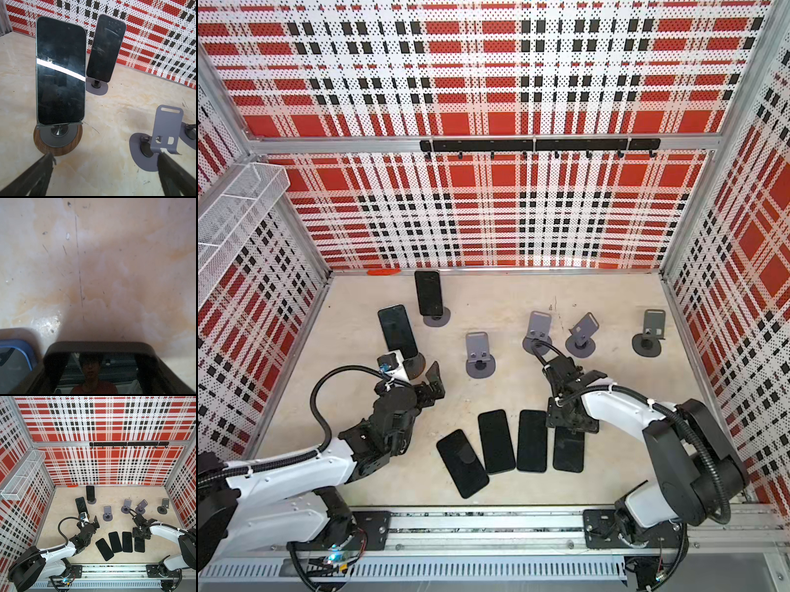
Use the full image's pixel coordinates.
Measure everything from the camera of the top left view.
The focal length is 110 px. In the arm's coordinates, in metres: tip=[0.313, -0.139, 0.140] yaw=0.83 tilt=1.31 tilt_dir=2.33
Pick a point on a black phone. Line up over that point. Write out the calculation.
Black phone: pixel (60, 71)
Where the gripper would land: (81, 193)
Gap right in the image ≈ -0.068 m
Gap up in the image ≈ 0.115 m
Image right, in the arm's axes = (cos(yaw), sin(yaw)) = (cos(0.83), sin(0.83)) = (0.675, 0.738)
Image up, in the arm's axes = (-sin(yaw), cos(yaw)) = (-0.738, 0.675)
Move = gap right · image right + gap up · image up = -0.068 · (0.675, 0.738) + 0.115 · (-0.738, 0.675) = (-0.131, 0.027) m
Target = tip + move = (0.313, -0.139) + (-0.131, 0.027) = (0.182, -0.112) m
Distance to move = √((-0.131)² + 0.027²) = 0.134 m
Lined up to begin with (within 0.02 m)? 0.134 ≥ 0.02, so no
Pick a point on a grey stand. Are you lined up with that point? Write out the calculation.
Grey stand: pixel (99, 88)
Where the gripper would land: (81, 193)
Gap right in the image ≈ 0.019 m
Gap up in the image ≈ 0.253 m
Image right, in the arm's axes = (cos(yaw), sin(yaw)) = (cos(0.83), sin(0.83)) = (0.675, 0.738)
Image up, in the arm's axes = (-sin(yaw), cos(yaw)) = (-0.738, 0.675)
Move = gap right · image right + gap up · image up = 0.019 · (0.675, 0.738) + 0.253 · (-0.738, 0.675) = (-0.174, 0.185) m
Target = tip + move = (0.313, -0.139) + (-0.174, 0.185) = (0.139, 0.046) m
Distance to move = √((-0.174)² + 0.185²) = 0.254 m
Lined up (within 0.02 m)? 0.254 ≥ 0.02, so no
